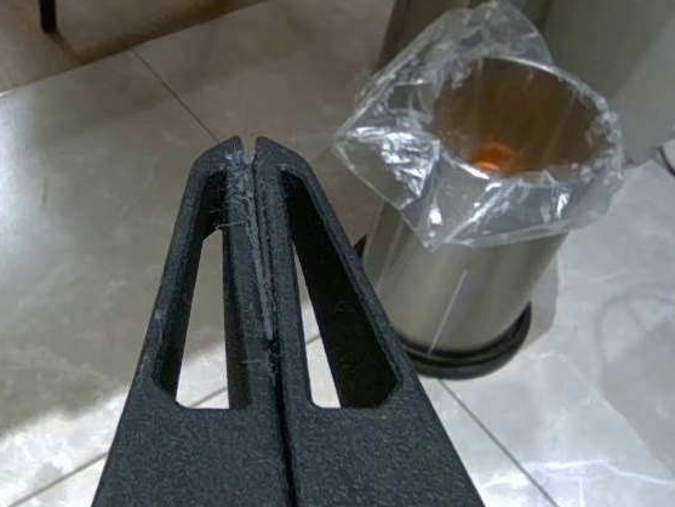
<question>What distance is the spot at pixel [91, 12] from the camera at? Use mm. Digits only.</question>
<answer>1375</answer>
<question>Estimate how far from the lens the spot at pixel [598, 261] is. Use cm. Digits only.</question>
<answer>115.3</answer>
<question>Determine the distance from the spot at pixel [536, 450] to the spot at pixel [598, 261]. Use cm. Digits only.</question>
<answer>31.6</answer>
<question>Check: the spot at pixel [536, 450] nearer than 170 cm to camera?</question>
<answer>yes</answer>
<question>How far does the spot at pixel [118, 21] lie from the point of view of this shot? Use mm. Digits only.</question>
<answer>1370</answer>
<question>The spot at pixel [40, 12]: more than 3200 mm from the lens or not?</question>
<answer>no</answer>
